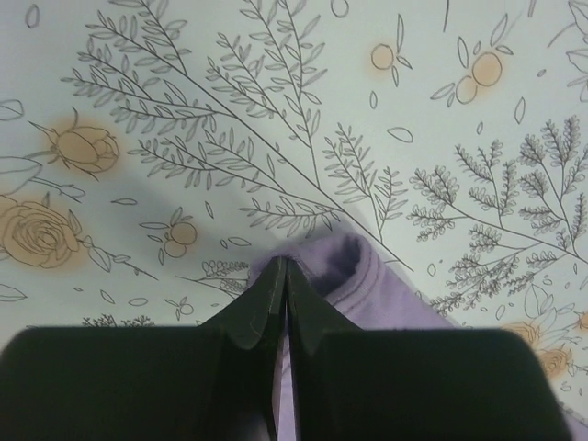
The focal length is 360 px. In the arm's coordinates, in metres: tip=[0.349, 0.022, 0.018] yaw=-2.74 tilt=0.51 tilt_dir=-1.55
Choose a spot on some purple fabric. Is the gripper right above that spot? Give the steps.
Purple fabric: pixel (342, 265)
Going straight down, the gripper lands at: (281, 261)
Gap right in the picture ~ 0.024 m
Gap up in the picture ~ 0.000 m
Picture right, in the arm's axes = (cos(yaw), sin(yaw)) = (cos(-2.74), sin(-2.74)) = (-0.920, -0.391)
Picture up, in the arm's axes = (-sin(yaw), cos(yaw)) = (0.391, -0.920)
Move = gap right * picture right + gap up * picture up = 0.024 * (-0.920, -0.391) + 0.000 * (0.391, -0.920) = (-0.022, -0.009) m
Goal = tip + move = (0.349, 0.022) + (-0.022, -0.009) = (0.327, 0.013) m
Distance to move = sqrt((-0.022)**2 + (-0.009)**2) = 0.024 m
Lined up (within 0.02 m)? 0.024 >= 0.02, so no
